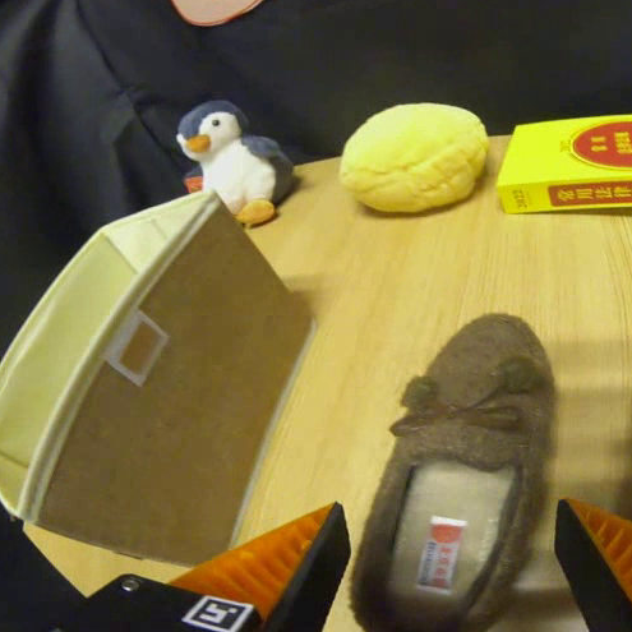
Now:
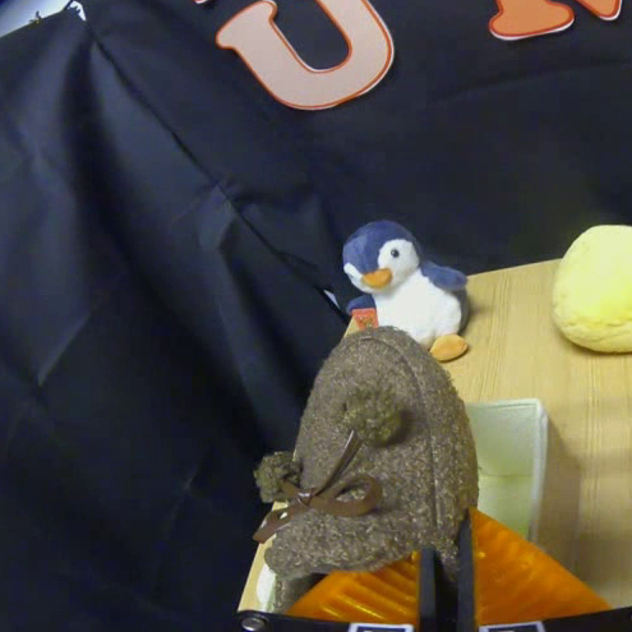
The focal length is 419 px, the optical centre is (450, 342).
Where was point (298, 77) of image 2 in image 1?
[202, 0]
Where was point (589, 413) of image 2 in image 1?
[347, 270]
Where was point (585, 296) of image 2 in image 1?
[357, 147]
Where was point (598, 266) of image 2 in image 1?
[379, 126]
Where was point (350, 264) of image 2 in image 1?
[180, 134]
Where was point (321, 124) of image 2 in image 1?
[216, 38]
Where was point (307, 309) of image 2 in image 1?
hidden
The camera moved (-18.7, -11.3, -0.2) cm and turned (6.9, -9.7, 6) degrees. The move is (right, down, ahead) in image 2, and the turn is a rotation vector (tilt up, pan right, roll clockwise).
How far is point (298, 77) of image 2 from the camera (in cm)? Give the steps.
Same point in image 1: (202, 0)
Lens distortion: too large to triangulate
Depth by eye ≈ 53.4 cm
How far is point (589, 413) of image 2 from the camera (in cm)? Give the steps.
Same point in image 1: (347, 270)
Lens distortion: too large to triangulate
Depth by eye ≈ 43.0 cm
